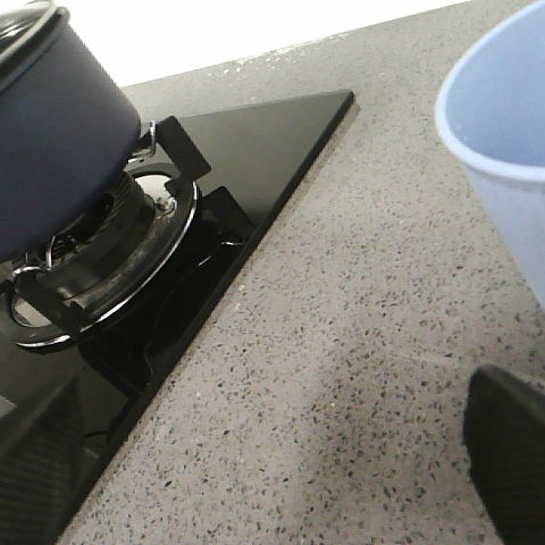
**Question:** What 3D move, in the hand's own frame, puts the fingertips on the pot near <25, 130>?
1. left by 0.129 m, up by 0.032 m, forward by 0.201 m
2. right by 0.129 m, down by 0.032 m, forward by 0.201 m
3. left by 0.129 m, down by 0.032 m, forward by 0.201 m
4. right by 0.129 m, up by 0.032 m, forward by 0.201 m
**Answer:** 1

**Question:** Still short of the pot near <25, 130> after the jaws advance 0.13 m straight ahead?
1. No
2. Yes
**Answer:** 2

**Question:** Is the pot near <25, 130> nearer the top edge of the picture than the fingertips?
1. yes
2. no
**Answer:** 1

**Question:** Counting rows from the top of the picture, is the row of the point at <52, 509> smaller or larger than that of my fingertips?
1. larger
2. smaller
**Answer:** 1

